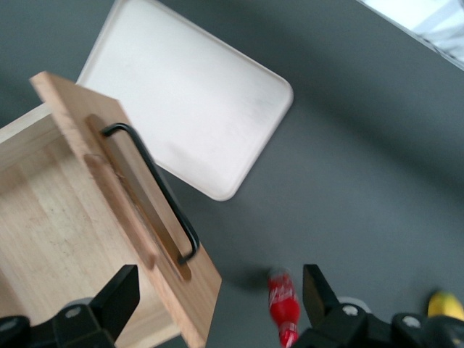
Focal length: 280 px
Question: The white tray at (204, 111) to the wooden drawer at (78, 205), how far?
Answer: 29.0 centimeters

